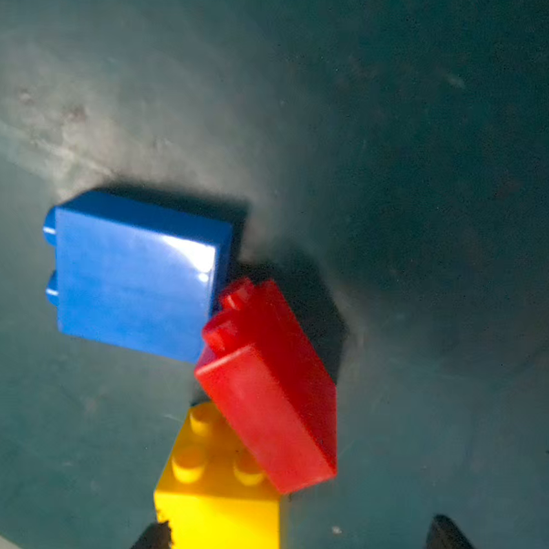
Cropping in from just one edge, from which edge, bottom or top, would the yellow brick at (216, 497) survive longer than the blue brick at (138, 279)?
top

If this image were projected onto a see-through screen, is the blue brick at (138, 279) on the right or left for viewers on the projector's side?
left

